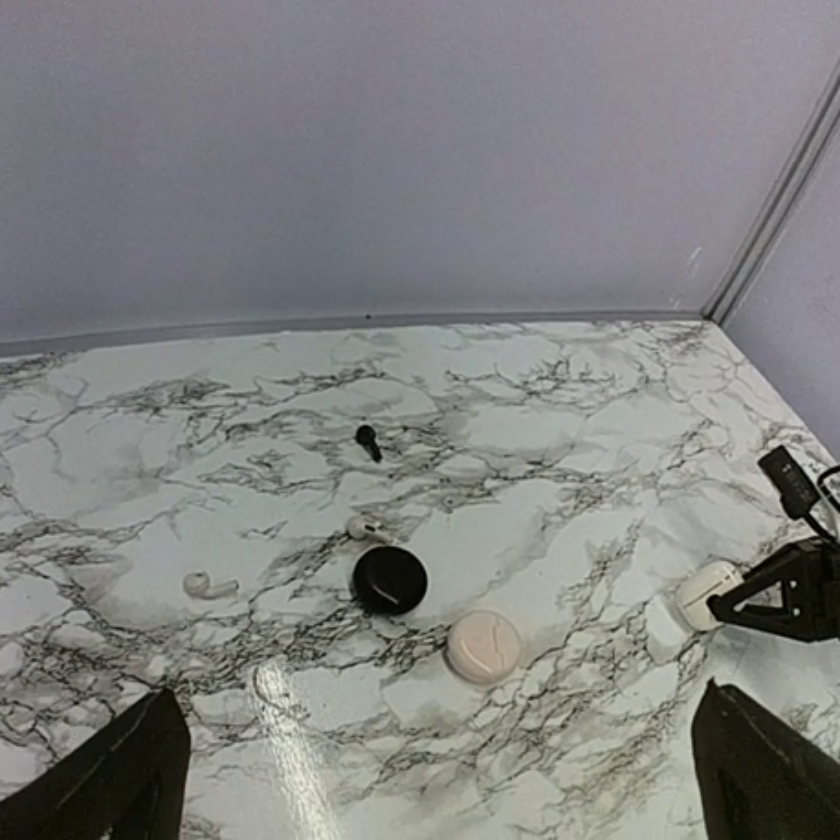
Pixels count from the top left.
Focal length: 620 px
Measured at the fingertips, my distance to the earbud seen at [364, 529] is 340 mm.
To grasp the glossy black round puck, the jaws have to slide left.
Along the gripper's pointing direction, the glossy black round puck lies ahead of the fingertips by 246 mm.
